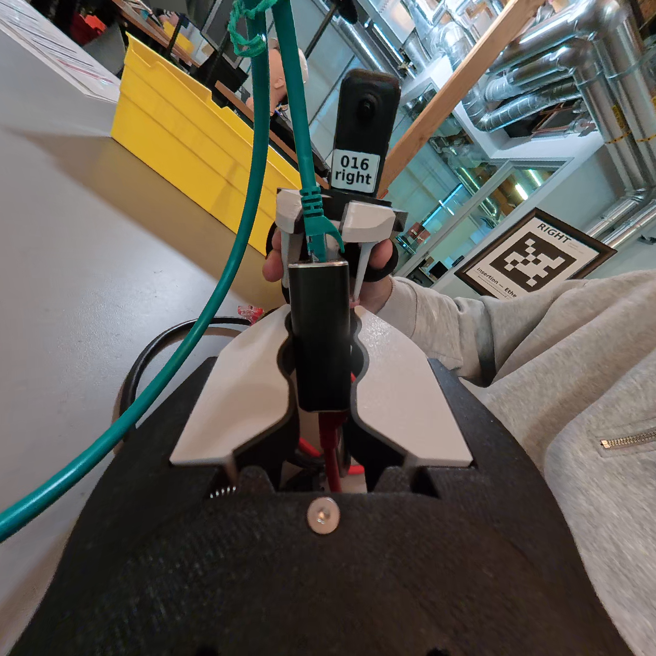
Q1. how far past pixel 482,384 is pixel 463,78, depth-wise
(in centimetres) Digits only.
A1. 187.5

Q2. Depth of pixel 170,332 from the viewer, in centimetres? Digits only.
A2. 18.0

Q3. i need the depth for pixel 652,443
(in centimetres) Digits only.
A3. 22.3

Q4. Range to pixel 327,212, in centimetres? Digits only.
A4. 18.5

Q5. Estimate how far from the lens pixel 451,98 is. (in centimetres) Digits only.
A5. 235.4

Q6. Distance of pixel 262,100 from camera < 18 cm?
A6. Yes

